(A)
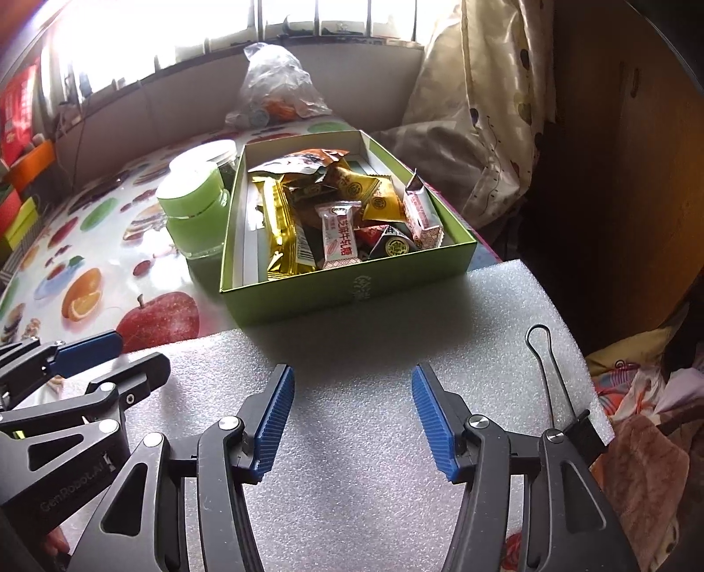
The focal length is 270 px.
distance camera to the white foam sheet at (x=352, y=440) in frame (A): 4.3in.
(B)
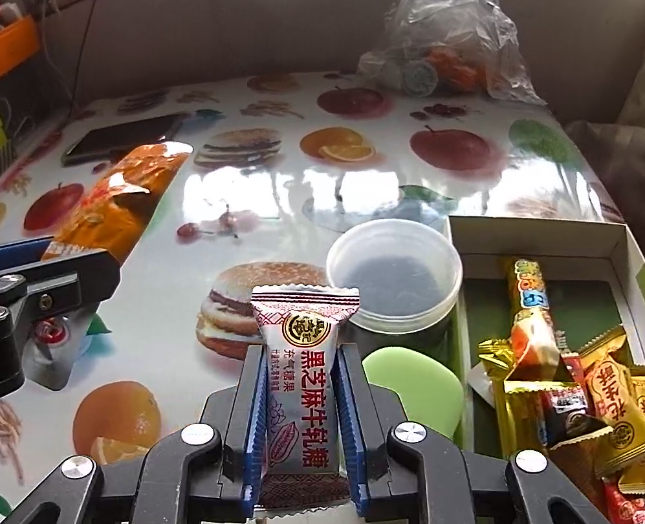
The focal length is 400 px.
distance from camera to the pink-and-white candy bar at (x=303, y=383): 4.2in.
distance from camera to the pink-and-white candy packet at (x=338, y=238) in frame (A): 6.8in.
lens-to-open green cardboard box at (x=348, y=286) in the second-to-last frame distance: 5.7in.
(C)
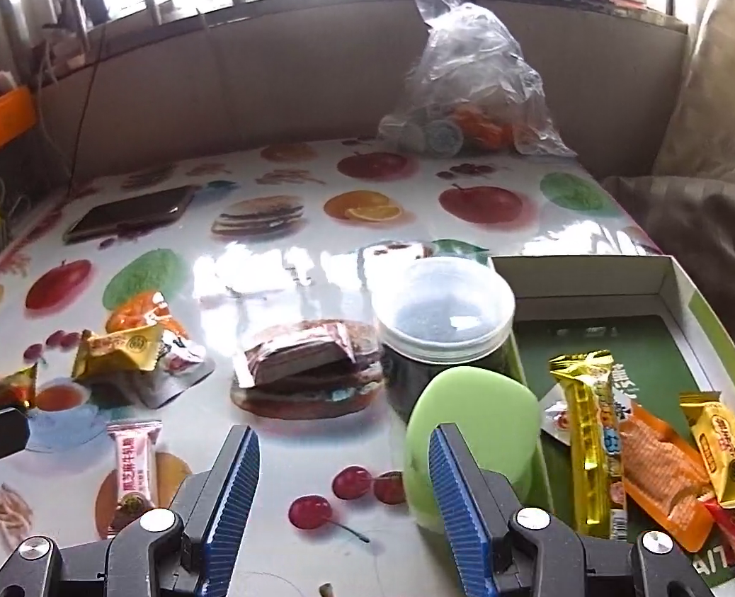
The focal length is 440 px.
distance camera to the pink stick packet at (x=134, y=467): 7.5in.
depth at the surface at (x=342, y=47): 21.8in.
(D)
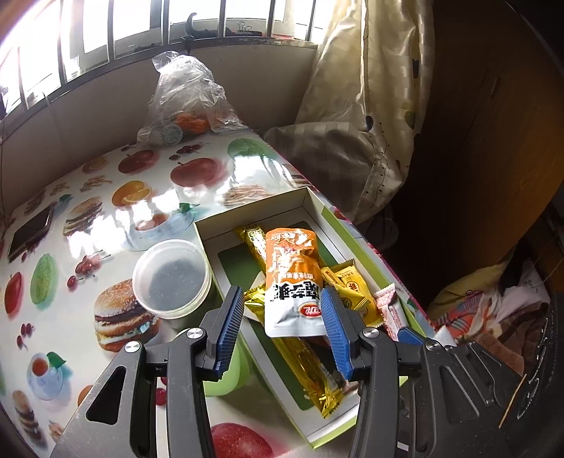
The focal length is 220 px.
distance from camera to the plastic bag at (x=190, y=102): 13.0in.
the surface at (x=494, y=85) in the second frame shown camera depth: 15.6in.
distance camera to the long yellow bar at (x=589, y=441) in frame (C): 6.9in.
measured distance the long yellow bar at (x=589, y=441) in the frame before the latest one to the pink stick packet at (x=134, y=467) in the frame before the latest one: 8.8in.
